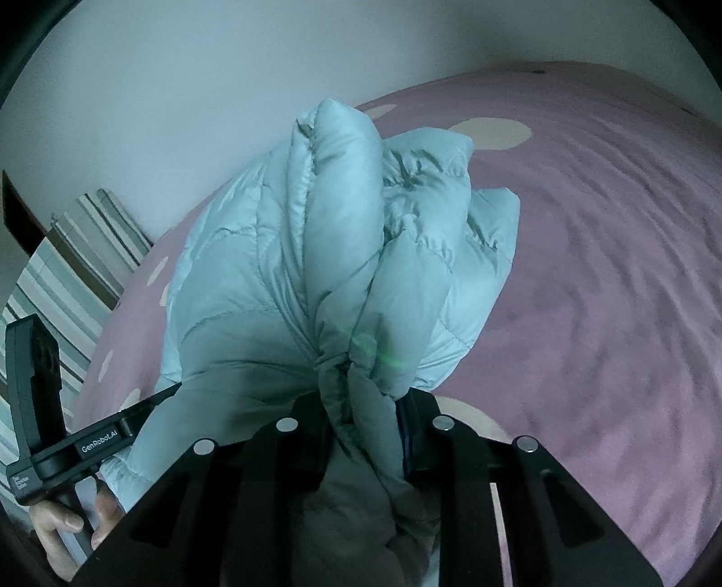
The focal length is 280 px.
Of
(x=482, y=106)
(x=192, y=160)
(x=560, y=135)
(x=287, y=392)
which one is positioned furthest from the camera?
(x=192, y=160)

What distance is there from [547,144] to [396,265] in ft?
0.60

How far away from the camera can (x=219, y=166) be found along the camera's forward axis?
692mm

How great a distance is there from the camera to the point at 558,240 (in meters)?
0.11

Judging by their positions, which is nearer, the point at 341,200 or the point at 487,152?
the point at 341,200

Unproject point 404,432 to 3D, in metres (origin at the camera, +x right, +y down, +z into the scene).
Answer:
(0.013, 0.041, 0.075)

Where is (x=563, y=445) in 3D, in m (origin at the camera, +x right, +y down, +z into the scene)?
(0.070, 0.052, 0.067)

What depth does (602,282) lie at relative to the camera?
0.296 ft

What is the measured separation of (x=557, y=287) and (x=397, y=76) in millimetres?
630

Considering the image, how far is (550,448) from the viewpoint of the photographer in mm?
69

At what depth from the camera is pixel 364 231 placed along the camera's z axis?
10.2 centimetres

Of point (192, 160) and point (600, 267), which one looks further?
point (192, 160)

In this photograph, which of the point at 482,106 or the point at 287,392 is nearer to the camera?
the point at 287,392

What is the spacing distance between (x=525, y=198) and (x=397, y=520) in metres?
0.17

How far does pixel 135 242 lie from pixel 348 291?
51.13 inches

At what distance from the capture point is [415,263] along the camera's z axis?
97 mm

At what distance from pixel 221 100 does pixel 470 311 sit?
785 millimetres

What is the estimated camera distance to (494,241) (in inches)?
4.73

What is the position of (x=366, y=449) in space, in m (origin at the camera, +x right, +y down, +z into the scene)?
(0.002, 0.048, 0.078)

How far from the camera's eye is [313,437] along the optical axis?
0.07m

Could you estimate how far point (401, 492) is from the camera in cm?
6.9

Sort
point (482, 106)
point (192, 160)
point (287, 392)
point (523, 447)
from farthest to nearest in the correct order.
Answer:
point (192, 160) > point (482, 106) > point (287, 392) > point (523, 447)

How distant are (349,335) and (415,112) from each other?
1.140 ft
